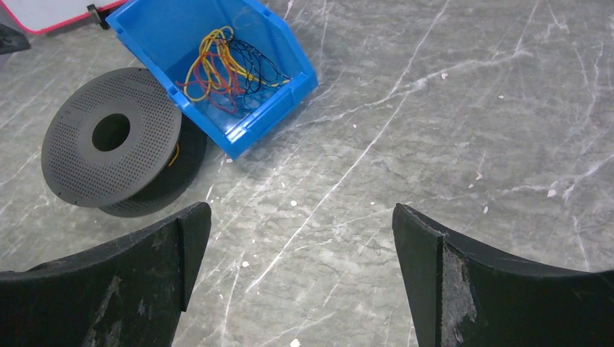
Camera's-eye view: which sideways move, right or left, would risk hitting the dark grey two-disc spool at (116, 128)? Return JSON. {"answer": "left"}
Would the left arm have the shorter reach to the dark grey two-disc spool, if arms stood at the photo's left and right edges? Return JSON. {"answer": "yes"}
